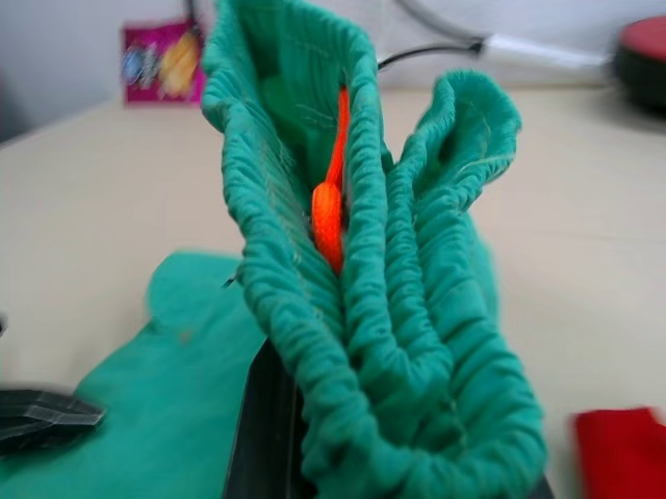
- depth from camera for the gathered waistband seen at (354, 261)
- 2.3 inches
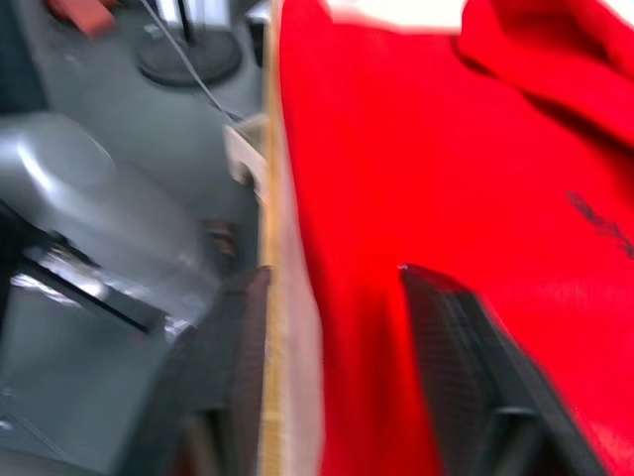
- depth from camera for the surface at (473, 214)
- 4.9 inches
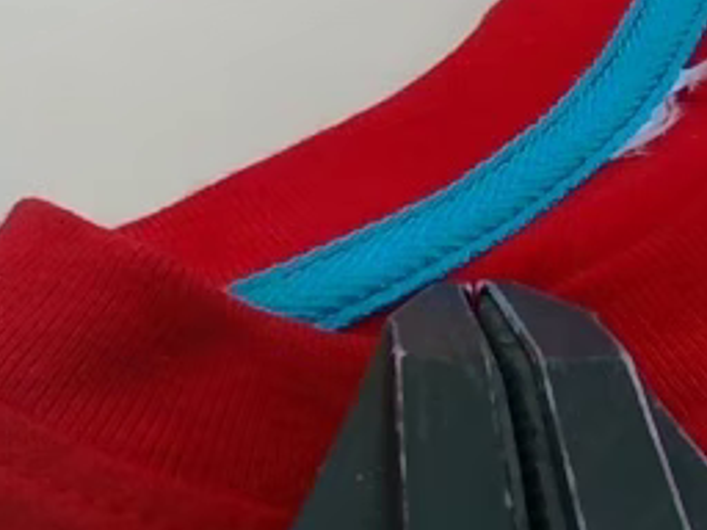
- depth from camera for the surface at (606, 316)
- 4.1 inches
